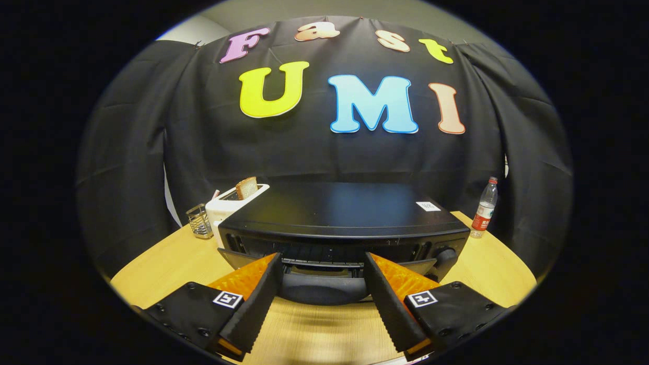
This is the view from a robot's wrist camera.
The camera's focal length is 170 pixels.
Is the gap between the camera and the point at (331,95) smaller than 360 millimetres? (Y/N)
N.
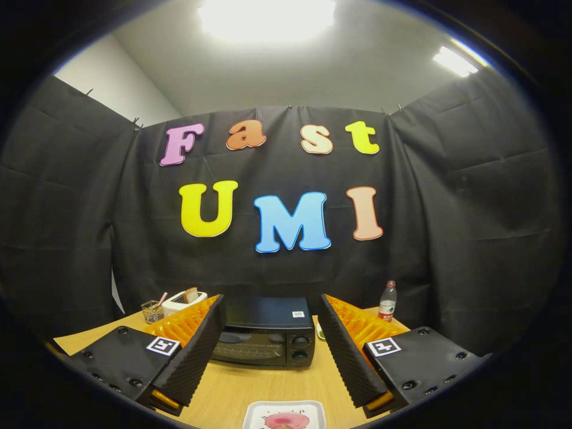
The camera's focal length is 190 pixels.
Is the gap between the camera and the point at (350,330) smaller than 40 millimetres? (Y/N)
N.
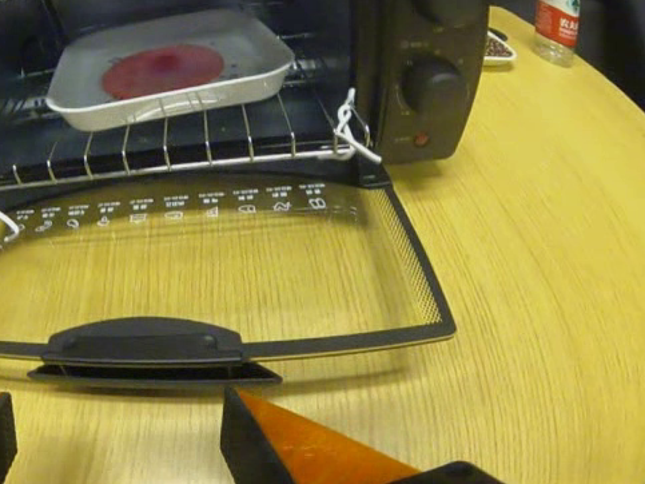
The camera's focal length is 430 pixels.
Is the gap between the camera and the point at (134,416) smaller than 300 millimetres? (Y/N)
Y.
